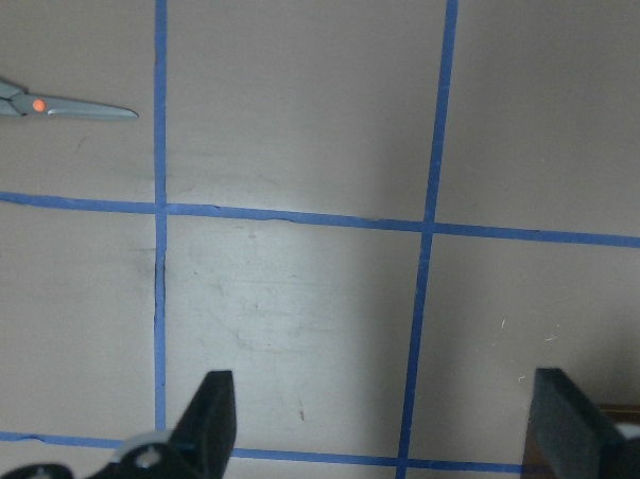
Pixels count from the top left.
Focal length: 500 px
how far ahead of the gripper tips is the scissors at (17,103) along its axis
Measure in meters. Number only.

0.282

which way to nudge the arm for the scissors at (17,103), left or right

left

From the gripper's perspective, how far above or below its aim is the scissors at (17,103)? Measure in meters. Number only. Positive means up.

0.109

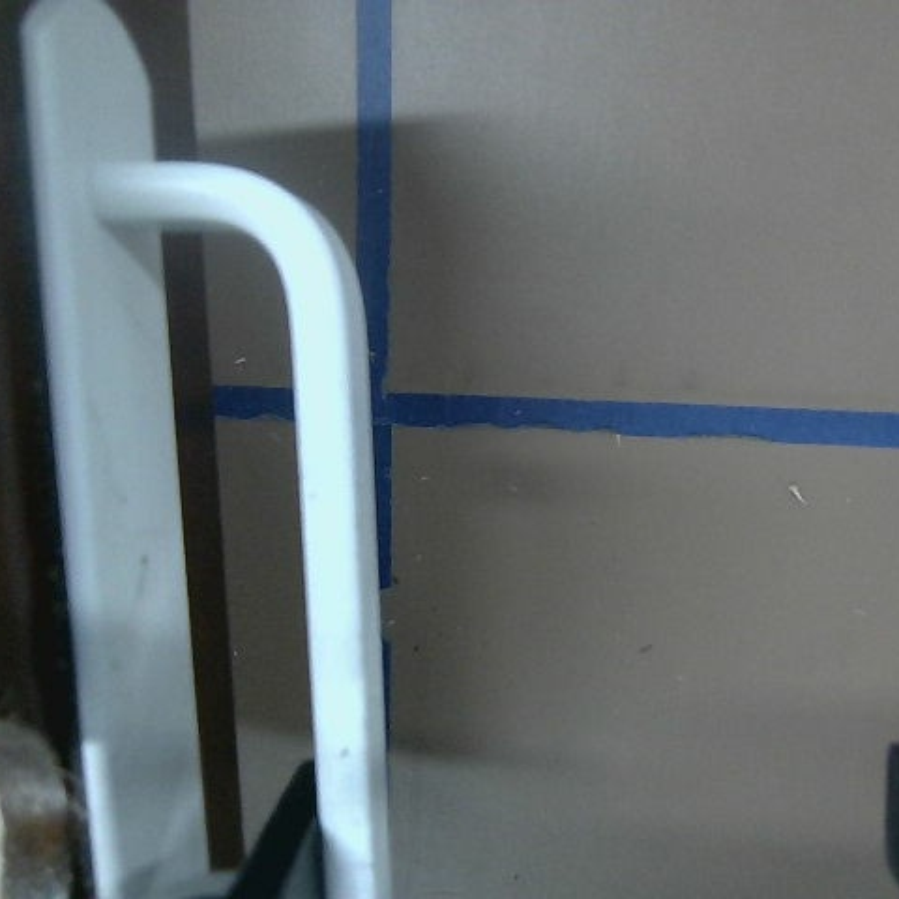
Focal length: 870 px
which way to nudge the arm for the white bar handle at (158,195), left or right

left

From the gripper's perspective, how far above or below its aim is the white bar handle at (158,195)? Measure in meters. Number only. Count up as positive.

0.096

